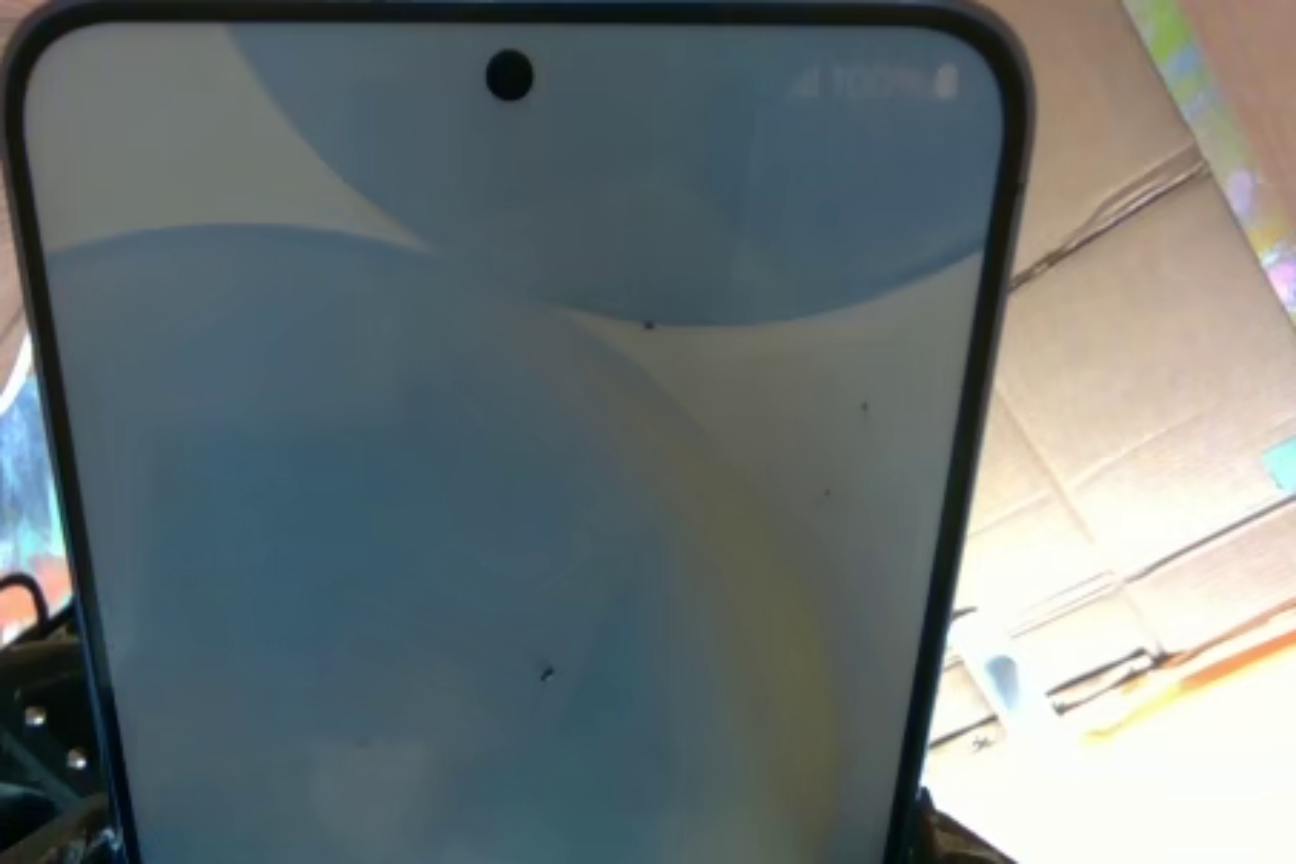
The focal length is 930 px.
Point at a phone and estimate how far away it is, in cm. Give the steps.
Location: (516, 281)
Edge pixels: (64, 516), (962, 516)
Size in pixels = 962 - 64 = 898 px
True size ≈ 7.3 cm
Distance = focal length × true size / size in pixels = 930 × 7.3 / 898 = 7.6 cm
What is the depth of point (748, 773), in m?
0.083
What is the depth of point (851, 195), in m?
0.067
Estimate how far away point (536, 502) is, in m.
0.076
